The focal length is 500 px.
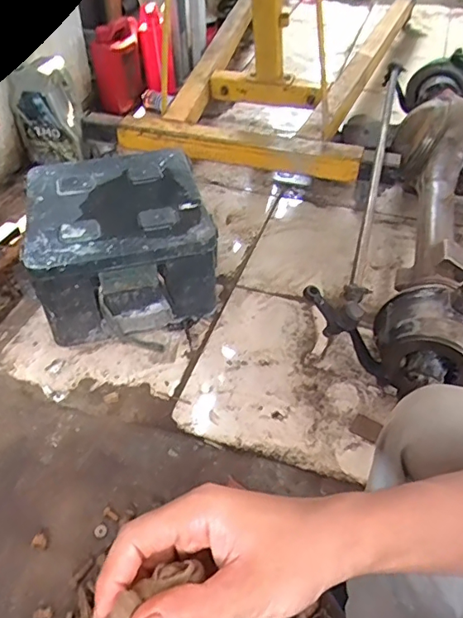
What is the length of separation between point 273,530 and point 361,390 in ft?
2.486

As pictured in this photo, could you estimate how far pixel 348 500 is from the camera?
27.8 cm

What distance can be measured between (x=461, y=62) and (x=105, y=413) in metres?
1.243

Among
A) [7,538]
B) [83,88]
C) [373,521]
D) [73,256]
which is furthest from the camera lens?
[83,88]

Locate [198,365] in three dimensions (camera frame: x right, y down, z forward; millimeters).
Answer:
(-69, 116, 1029)

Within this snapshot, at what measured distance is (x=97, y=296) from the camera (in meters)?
0.985

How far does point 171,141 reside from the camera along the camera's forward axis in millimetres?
1362

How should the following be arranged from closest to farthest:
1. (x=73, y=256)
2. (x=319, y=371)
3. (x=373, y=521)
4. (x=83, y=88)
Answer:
(x=373, y=521) < (x=73, y=256) < (x=319, y=371) < (x=83, y=88)

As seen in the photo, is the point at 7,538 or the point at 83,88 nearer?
the point at 7,538

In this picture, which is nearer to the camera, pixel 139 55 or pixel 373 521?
pixel 373 521

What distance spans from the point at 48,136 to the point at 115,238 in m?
0.671

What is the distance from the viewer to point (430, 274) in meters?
0.950

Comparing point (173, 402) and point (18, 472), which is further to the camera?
point (173, 402)

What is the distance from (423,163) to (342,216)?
9.39 inches

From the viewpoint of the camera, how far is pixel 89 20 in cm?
175.7

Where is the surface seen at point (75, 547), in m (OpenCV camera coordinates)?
(-0.237, 0.362, 0.760)

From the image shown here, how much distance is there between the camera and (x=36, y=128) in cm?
141.9

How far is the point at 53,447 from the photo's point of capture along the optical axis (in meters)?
0.865

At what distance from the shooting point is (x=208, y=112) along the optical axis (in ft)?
5.542

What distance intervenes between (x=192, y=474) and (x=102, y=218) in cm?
52.6

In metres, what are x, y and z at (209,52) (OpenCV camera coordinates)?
(-0.075, -0.876, 1.693)

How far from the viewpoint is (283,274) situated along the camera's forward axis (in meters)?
1.220

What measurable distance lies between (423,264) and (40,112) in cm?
109.8
